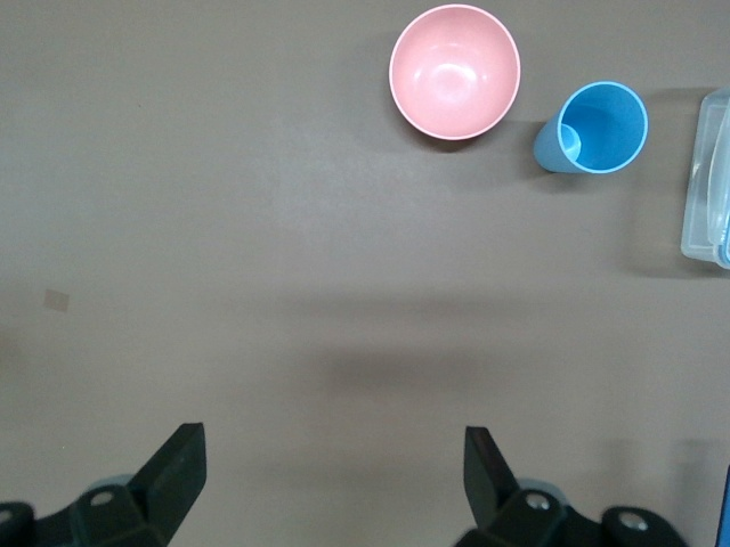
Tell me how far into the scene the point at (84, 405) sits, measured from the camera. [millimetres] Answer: Approximately 563 millimetres.
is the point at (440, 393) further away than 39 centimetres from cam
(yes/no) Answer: Yes.
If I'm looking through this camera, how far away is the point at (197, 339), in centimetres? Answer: Approximately 54.9 centimetres.
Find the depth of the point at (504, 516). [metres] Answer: Approximately 0.100 metres.
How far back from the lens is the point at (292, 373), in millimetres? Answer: Approximately 551 millimetres.
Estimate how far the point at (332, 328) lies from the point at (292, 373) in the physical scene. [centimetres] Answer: Approximately 7.6 centimetres.
